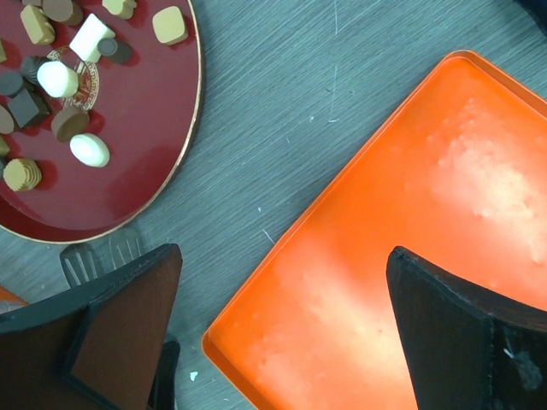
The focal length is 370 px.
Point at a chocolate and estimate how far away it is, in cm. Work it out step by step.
Pixel: (26, 106)
Opposite edges: (18, 94), (37, 124)
Span in the image = √((37 − 18)² + (124 − 94)²) = 36 px
Real span ≈ 3.1 cm
Depth = focal length × real span / span in the image = 370 × 3.1 / 36 = 31.9 cm
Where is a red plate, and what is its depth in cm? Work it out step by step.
Pixel: (139, 96)
Opposite edges: (66, 26), (66, 243)
Span in the image = 243 − 26 = 217 px
Real span ≈ 20.1 cm
Depth = focal length × real span / span in the image = 370 × 20.1 / 217 = 34.3 cm
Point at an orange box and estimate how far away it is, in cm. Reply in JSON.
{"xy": [482, 184], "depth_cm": 27.4}
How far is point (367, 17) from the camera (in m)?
0.284
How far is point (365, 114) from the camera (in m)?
0.290
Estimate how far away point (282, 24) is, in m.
0.299
